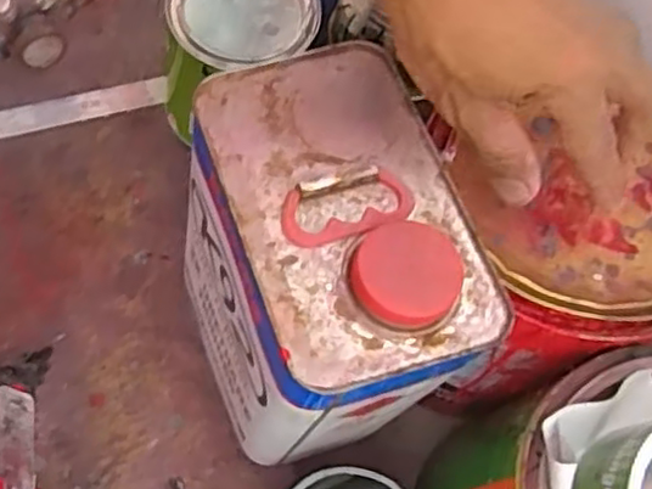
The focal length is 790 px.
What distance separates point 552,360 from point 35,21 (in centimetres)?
44.2

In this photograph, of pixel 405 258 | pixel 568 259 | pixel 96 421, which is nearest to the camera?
pixel 405 258

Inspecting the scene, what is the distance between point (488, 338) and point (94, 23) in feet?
1.60

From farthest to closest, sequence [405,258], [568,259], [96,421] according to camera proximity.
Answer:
[96,421] > [568,259] > [405,258]

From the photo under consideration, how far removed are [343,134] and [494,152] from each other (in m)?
0.07

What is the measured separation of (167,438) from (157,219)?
0.18m

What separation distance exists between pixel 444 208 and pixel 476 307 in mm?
49

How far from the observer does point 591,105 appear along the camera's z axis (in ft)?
1.22

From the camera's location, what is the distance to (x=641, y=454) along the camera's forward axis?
0.37 meters

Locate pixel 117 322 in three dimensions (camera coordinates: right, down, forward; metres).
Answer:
(-0.159, 0.060, 0.588)

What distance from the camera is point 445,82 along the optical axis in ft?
1.20

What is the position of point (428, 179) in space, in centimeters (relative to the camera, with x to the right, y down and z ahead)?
(4.6, -3.2, 39.7)

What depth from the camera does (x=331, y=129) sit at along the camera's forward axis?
1.311 ft

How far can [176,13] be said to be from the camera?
557 millimetres

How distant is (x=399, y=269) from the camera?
362mm

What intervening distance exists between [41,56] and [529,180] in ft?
1.32

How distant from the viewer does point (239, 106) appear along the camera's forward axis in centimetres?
39.5

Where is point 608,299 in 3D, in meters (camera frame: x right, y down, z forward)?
(0.135, 0.027, 0.430)

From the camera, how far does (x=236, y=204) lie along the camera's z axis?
1.219 ft

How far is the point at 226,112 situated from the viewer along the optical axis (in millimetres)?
392

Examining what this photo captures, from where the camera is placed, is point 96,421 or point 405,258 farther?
point 96,421
